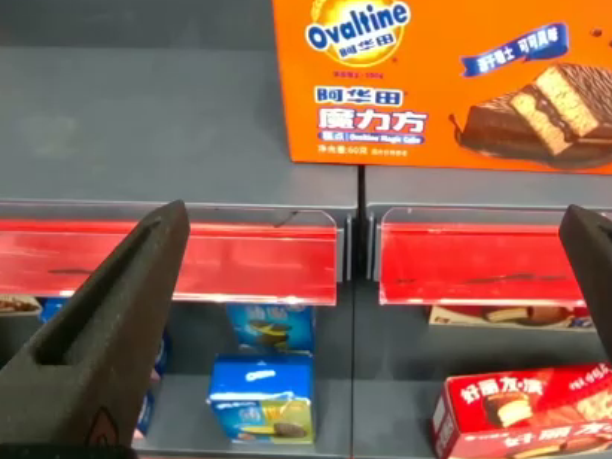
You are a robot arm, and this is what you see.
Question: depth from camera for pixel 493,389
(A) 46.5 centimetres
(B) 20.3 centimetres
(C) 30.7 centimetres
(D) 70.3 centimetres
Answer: A

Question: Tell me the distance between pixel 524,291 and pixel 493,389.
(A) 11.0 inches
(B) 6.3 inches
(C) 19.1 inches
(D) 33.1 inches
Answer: A

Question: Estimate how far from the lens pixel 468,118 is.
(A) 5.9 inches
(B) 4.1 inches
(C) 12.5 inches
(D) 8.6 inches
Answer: D

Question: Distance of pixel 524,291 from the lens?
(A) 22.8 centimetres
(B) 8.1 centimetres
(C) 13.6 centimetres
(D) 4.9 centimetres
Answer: A

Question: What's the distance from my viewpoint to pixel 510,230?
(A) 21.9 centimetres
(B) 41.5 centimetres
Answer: A

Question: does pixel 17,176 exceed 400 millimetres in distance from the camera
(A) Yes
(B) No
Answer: B

